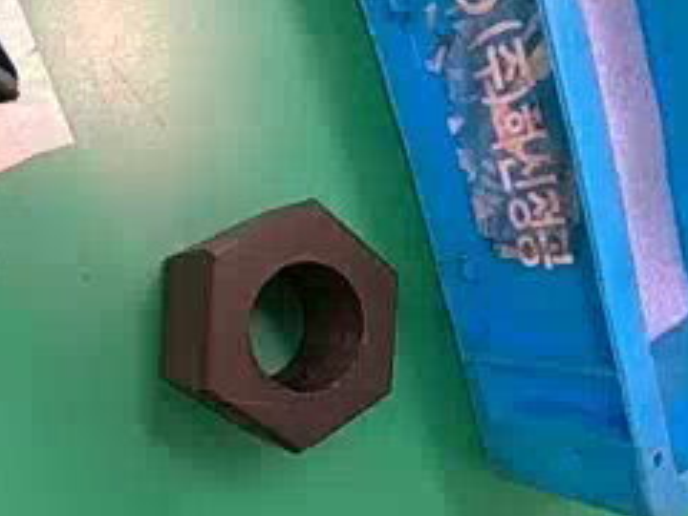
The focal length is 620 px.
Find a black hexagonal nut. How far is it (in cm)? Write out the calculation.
Pixel: (293, 405)
Edge pixels: (276, 442), (285, 207)
Apparent size = √((285 - 276)² + (442 - 207)²) = 235 px
True size ≈ 8.8 cm
Distance = focal length · true size / apparent size = 620 · 8.8 / 235 = 23.2 cm
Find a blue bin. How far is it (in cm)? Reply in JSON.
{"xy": [623, 121], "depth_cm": 38.6}
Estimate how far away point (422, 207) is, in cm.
30.7
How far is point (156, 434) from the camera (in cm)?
25.9
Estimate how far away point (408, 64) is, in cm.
29.7
